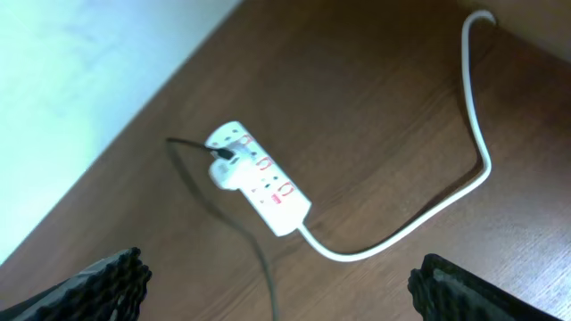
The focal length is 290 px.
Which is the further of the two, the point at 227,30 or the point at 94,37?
the point at 227,30

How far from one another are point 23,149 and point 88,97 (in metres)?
0.14

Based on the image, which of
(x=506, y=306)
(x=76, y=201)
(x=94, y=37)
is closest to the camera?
(x=506, y=306)

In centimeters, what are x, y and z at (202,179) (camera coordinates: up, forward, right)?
(-3.5, 51.1, -14.3)

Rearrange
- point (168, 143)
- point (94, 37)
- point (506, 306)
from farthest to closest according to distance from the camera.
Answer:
point (168, 143), point (94, 37), point (506, 306)

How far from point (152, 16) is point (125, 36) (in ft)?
0.18

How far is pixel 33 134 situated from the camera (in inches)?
19.23

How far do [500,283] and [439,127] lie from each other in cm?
20.7

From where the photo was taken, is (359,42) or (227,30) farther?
(227,30)

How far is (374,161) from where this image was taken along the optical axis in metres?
0.42

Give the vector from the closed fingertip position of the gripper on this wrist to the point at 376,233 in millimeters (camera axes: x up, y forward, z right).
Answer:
(-67, 303, 128)

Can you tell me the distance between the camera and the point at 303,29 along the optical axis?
0.51m

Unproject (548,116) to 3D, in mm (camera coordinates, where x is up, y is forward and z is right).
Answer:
(55, 364, 337)

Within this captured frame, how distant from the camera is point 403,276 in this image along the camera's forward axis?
14.81 inches

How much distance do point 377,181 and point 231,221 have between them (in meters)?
0.24

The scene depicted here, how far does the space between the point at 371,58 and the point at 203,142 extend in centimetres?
32.1

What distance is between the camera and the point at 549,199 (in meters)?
0.34

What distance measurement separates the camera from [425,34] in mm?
440

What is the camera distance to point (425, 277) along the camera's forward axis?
9.1cm

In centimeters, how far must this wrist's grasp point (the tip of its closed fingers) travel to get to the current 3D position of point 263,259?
36.7

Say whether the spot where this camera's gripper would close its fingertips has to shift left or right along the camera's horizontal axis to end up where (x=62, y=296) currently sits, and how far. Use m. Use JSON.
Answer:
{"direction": "left", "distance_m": 0.048}

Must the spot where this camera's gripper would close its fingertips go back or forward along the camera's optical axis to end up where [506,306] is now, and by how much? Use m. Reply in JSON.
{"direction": "back", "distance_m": 0.035}

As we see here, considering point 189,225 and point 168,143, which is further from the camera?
point 168,143

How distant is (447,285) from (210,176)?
0.46 m

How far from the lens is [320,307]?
1.313ft

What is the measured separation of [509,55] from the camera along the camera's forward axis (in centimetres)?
39.4

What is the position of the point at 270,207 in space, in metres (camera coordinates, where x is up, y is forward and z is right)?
(-0.071, 0.430, -0.018)
